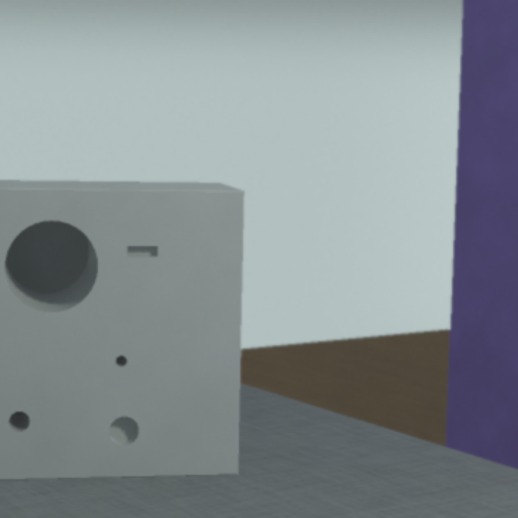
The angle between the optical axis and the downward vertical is 84 degrees.
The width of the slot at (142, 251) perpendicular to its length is 5 millimetres.
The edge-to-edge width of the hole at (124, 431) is 15 millimetres.
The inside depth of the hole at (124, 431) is 7 millimetres.
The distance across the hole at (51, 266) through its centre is 44 millimetres.
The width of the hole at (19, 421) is 10 millimetres.
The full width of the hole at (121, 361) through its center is 6 millimetres.
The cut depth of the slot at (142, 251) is 5 millimetres.
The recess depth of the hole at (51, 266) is 69 millimetres.
